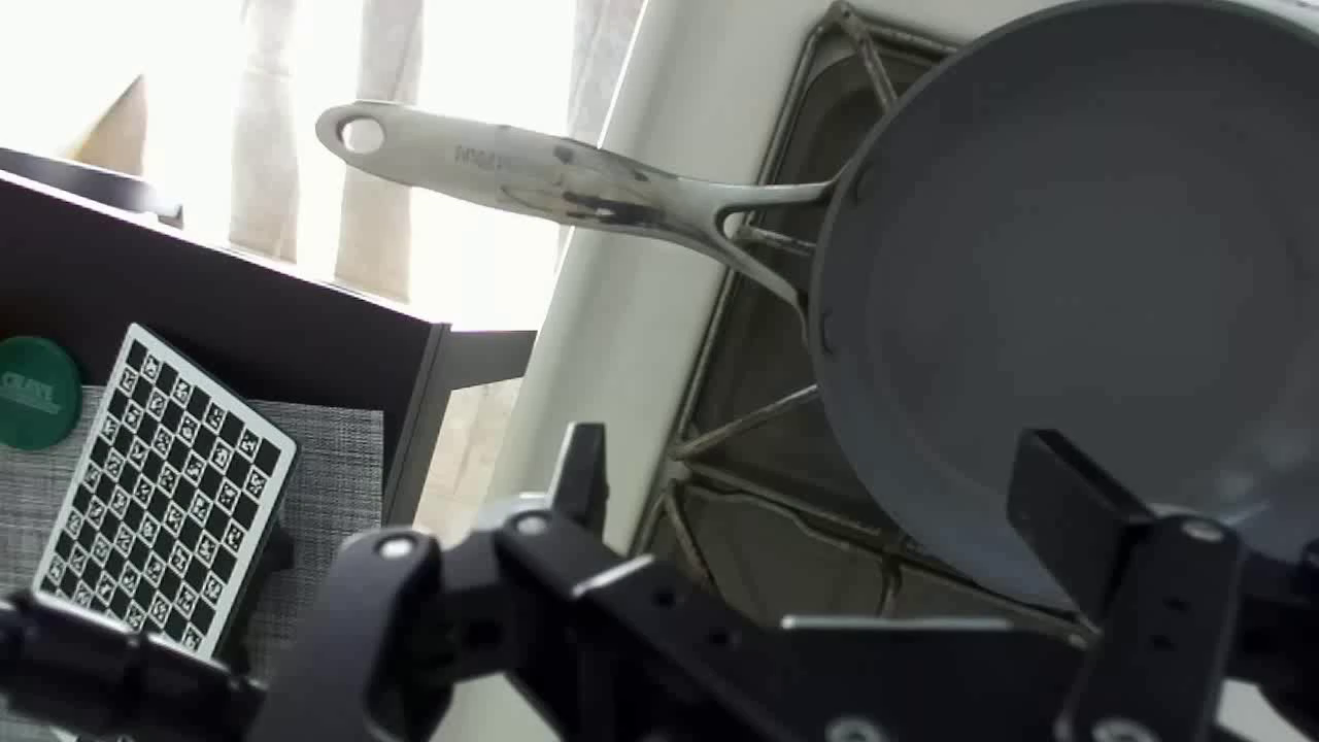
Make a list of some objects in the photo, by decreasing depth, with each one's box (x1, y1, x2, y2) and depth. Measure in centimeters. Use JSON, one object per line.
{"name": "green round lid", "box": [0, 337, 81, 450], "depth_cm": 61.7}
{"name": "black table", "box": [0, 172, 535, 524], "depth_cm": 61.5}
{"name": "gray woven placemat", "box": [0, 387, 383, 742], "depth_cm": 58.8}
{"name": "black white calibration board", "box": [33, 325, 297, 657], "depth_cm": 55.8}
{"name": "white gas stove", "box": [445, 0, 1319, 740], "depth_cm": 33.2}
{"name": "gray frying pan", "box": [317, 0, 1319, 606], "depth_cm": 28.4}

